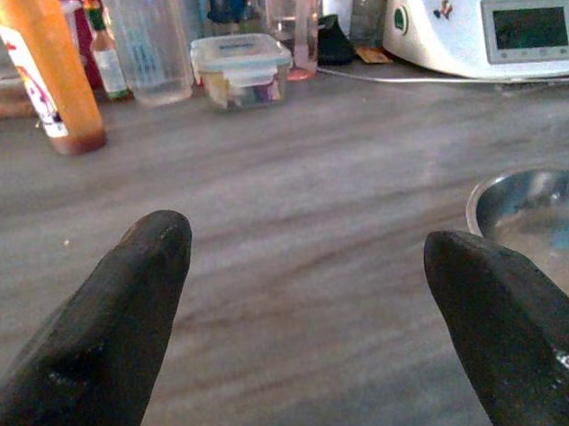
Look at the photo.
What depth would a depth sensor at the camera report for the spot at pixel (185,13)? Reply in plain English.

Looks like 55.7 cm.

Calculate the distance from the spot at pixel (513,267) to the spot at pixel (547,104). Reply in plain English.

About 45.7 cm.

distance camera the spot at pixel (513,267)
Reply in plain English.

7.4 cm or so.

